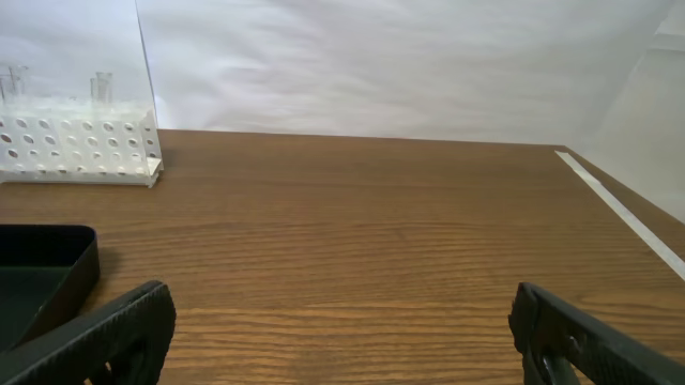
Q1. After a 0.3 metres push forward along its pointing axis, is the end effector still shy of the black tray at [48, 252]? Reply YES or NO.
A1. NO

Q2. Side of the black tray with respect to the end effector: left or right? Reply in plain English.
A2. The black tray lies to the gripper's left.

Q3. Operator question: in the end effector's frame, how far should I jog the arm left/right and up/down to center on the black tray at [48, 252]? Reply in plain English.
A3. The gripper should go 0.266 metres left and 0.119 metres down.

